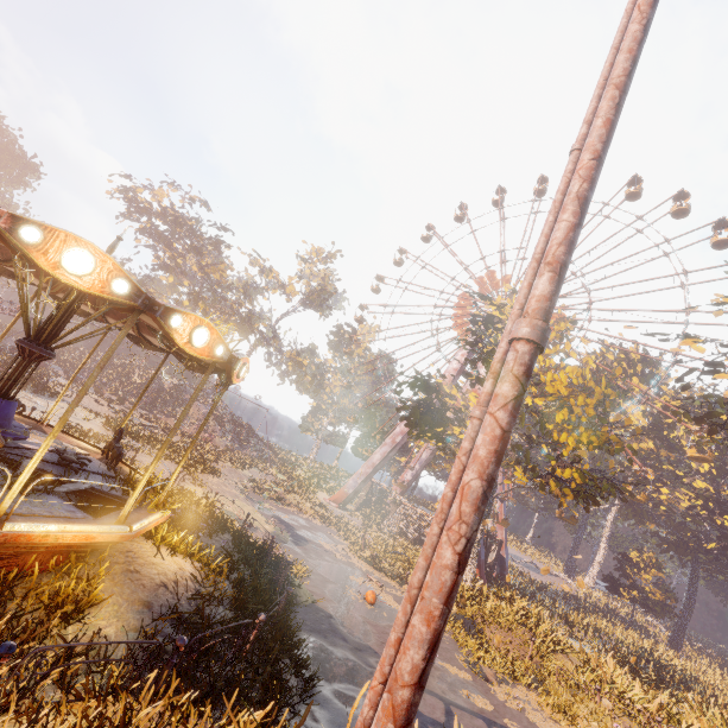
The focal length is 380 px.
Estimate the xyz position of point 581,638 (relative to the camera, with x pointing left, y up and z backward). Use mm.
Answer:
(-14834, -18703, -26118)

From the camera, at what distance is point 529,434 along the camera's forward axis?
19.6 m

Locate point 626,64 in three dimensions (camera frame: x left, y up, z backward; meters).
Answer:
(-1.92, 2.18, -2.73)

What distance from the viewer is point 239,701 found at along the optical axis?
18.2ft

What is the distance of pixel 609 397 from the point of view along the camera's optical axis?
22161 millimetres

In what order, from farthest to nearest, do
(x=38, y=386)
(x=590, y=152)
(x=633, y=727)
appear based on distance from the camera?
1. (x=38, y=386)
2. (x=633, y=727)
3. (x=590, y=152)

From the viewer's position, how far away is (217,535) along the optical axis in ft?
38.4

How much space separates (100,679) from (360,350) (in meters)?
71.5

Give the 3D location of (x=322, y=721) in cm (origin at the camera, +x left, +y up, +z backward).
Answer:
(79, -679, -733)

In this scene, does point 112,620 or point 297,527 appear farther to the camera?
point 297,527

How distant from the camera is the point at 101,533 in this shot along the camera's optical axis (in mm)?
6206

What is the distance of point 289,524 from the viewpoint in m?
22.8

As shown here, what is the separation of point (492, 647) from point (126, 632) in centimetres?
1661

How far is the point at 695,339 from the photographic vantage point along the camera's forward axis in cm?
1850

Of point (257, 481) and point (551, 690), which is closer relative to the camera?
point (551, 690)

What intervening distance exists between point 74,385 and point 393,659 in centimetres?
4357

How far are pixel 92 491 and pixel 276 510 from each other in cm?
1830

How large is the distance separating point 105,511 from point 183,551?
6.78 feet

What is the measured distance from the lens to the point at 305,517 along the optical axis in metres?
27.6

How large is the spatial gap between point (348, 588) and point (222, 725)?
12193 mm

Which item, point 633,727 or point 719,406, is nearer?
point 633,727

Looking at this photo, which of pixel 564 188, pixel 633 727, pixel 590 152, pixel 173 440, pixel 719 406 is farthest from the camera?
pixel 173 440

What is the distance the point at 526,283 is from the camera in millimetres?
4551
